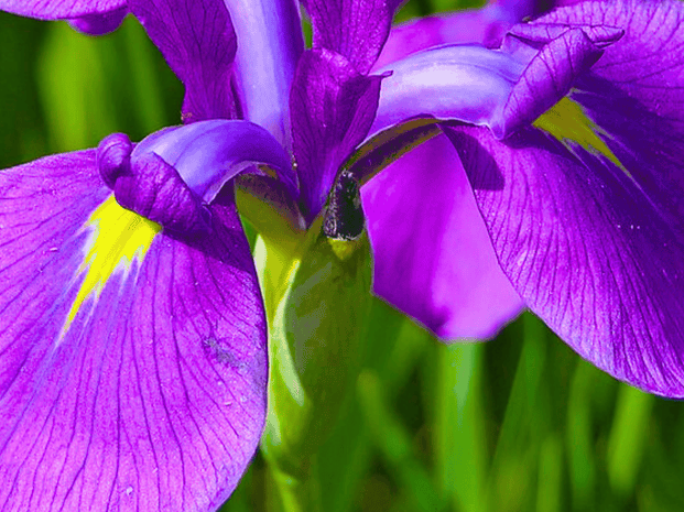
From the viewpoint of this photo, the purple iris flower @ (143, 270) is 236 millimeters away.
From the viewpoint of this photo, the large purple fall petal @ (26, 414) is 226 millimeters away.
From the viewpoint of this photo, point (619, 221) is 242 millimeters away.
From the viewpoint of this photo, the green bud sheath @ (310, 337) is 241 millimeters away.
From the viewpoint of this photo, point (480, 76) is 241 millimeters away.
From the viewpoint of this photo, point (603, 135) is 250 millimeters away.
